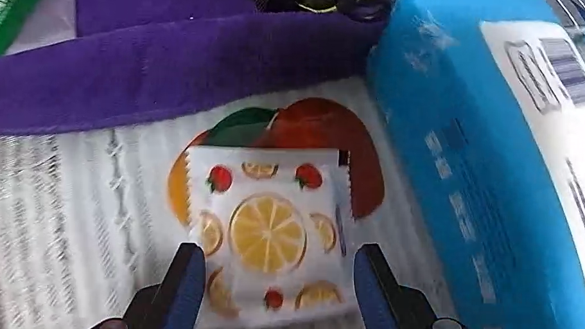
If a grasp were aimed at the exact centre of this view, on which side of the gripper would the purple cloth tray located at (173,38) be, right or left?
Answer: left
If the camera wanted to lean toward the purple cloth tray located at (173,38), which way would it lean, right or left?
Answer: left
